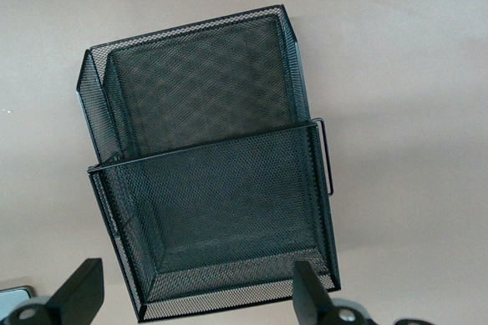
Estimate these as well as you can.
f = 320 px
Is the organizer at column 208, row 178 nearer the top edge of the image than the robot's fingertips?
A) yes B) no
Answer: A)
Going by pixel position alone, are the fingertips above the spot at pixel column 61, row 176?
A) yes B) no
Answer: B)
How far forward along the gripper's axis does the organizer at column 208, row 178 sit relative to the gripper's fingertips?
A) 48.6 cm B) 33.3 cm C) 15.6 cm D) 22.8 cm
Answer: B)
